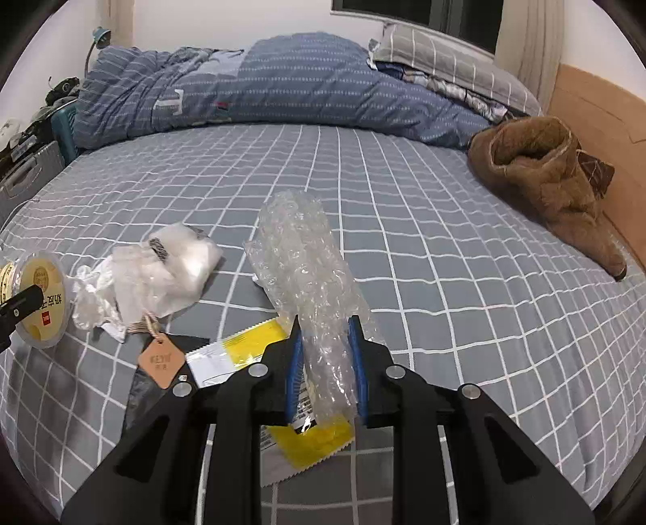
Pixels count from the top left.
[request] Need to know the nearer one: the spot at pixel (521, 317) or the spot at pixel (343, 170).
[reply] The spot at pixel (521, 317).
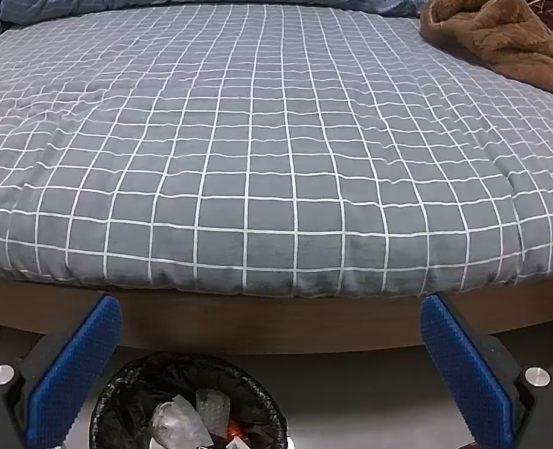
[request] Need to know the nearer one: the spot at pixel (150, 0) or the spot at pixel (388, 381).
[reply] The spot at pixel (388, 381).
